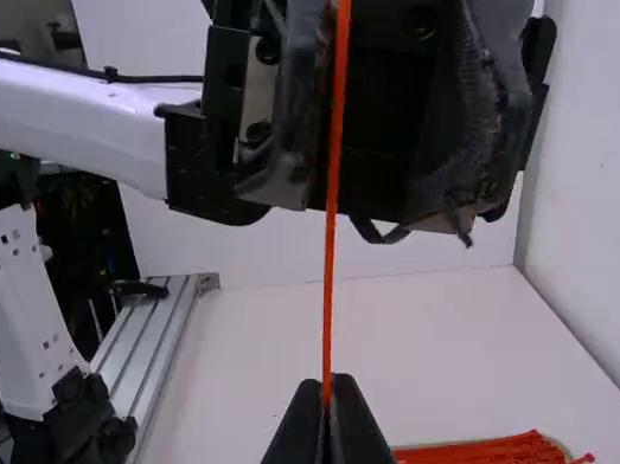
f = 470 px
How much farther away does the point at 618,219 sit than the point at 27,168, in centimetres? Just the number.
26.9
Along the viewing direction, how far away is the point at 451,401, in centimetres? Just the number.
64.5
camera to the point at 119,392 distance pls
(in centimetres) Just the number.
66.0
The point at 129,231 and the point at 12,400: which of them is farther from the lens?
point at 129,231
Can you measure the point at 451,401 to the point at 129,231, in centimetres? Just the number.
65.1
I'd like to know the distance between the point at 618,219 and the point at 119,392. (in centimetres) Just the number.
75.6
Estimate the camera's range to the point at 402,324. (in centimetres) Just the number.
80.9
